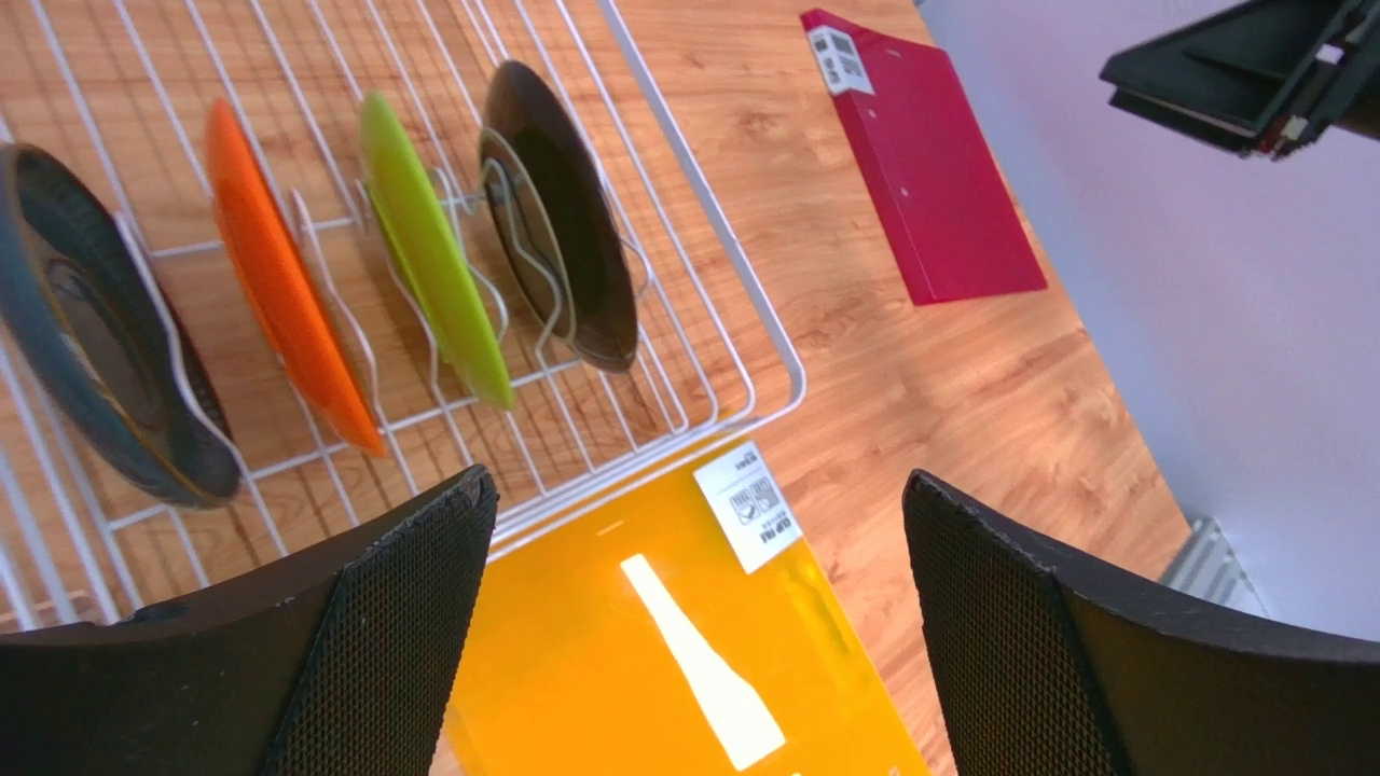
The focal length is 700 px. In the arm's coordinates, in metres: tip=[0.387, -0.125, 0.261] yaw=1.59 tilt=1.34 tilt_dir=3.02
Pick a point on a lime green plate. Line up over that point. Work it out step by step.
Lime green plate: pixel (424, 246)
Where the gripper would land: (447, 610)
Gap right in the image ≈ -0.054 m
Gap up in the image ≈ 0.112 m
Image right, in the arm's axes = (cos(yaw), sin(yaw)) = (cos(1.59), sin(1.59)) = (-0.019, 1.000)
Image up, in the arm's axes = (-sin(yaw), cos(yaw)) = (-1.000, -0.019)
Move = gap right × image right + gap up × image up = -0.054 × (-0.019, 1.000) + 0.112 × (-1.000, -0.019) = (-0.111, -0.056) m
Goal = tip + move = (0.387, -0.125) + (-0.111, -0.056) = (0.276, -0.181) m
Distance to move = √((-0.111)² + (-0.056)²) = 0.124 m
Lined up before moving (within 0.02 m)? 0.124 ≥ 0.02, so no
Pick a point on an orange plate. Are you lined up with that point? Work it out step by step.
Orange plate: pixel (261, 246)
Where the gripper would land: (447, 610)
Gap right in the image ≈ -0.101 m
Gap up in the image ≈ 0.087 m
Image right, in the arm's axes = (cos(yaw), sin(yaw)) = (cos(1.59), sin(1.59)) = (-0.019, 1.000)
Image up, in the arm's axes = (-sin(yaw), cos(yaw)) = (-1.000, -0.019)
Move = gap right × image right + gap up × image up = -0.101 × (-0.019, 1.000) + 0.087 × (-1.000, -0.019) = (-0.085, -0.103) m
Goal = tip + move = (0.387, -0.125) + (-0.085, -0.103) = (0.302, -0.228) m
Distance to move = √((-0.085)² + (-0.103)²) = 0.134 m
Lined up (within 0.02 m)? 0.134 ≥ 0.02, so no
